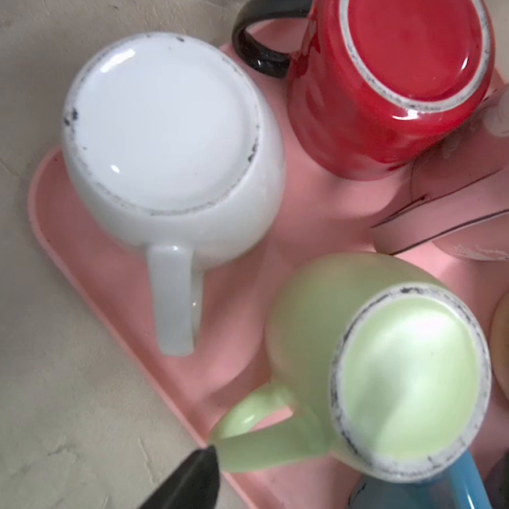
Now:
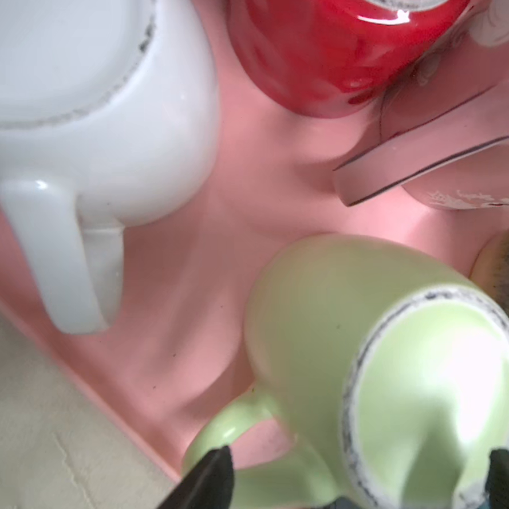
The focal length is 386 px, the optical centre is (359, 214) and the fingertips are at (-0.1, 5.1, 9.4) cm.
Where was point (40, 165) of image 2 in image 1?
[178, 235]
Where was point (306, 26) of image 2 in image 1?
[352, 120]
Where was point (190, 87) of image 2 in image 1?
[269, 169]
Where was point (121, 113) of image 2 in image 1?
[233, 201]
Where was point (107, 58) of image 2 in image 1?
[227, 167]
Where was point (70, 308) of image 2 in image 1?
[172, 337]
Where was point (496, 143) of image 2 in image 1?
[503, 213]
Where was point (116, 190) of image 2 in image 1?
[215, 248]
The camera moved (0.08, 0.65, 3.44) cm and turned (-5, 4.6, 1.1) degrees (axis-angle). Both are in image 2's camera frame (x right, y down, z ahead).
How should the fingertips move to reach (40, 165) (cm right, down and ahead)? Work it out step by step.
Match in image 1: (178, 235)
Lens distortion: small
Without the rotation = (178, 235) rotated by (5, -4.6, -1.1) degrees = (139, 205)
Shift in x = 139 - 40 = 99 px
Pixels from centre = 139 - 359 = -220 px
Depth = (focal length * move right - pixels from centre * move ahead) / shift = (386 * 0.08 - (-220) * 3.44) / 99 = (30.88 - (-756.8)) / 99 = 787.68 / 99 = 8.0 cm
Right of the camera = (x - centre x) * depth / focal length = (40 - 359) * 8.0 / 386 = -6.6 cm
Down from the camera = (y - centre y) * depth / focal length = (165 - 214) * 8.0 / 386 = -1.0 cm
From the fingertips = (right, down, depth) - fingertips = (-6.6, -1.0, 8.0) - (-0.1, 5.1, 9.4) = (-6.5, -6.1, -1.4) cm
If I closed now, would that point be between the fingertips? no
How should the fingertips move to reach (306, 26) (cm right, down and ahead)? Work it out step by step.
Match in image 1: (352, 120)
Lens distortion: small
Without the rotation = (352, 120) rotated by (5, -4.6, -1.1) degrees = (318, 83)
Shift in y = 83 - 26 = 57 px
Pixels from centre = 83 - 214 = -131 px
Depth = (focal length * move down - pixels from centre * move ahead) / shift = (386 * 0.65 - (-131) * 3.44) / 57 = (250.9 - (-450.64)) / 57 = 701.54 / 57 = 12.3 cm
Right of the camera ≈ -1.7 cm
Down from the camera ≈ -5.6 cm
From the fingertips = (right, down, depth) - fingertips = (-1.7, -5.6, 12.3) - (-0.1, 5.1, 9.4) = (-1.6, -10.7, 2.9) cm
If I closed now, would that point be between the fingertips? no
